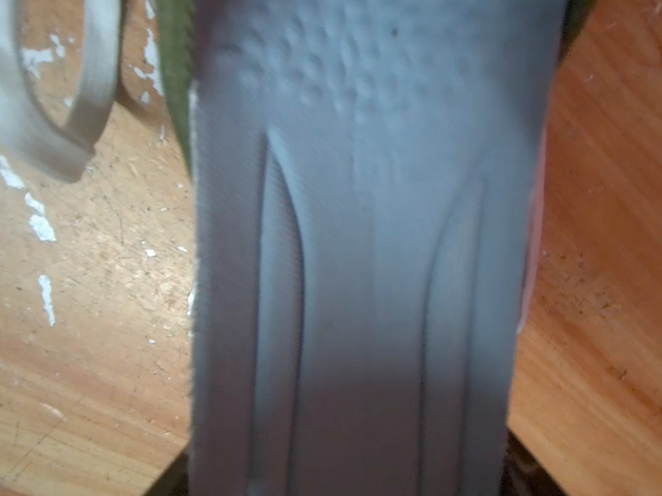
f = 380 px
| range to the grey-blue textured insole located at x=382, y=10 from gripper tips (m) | 0.089 |
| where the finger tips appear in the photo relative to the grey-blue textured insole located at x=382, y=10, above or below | below |
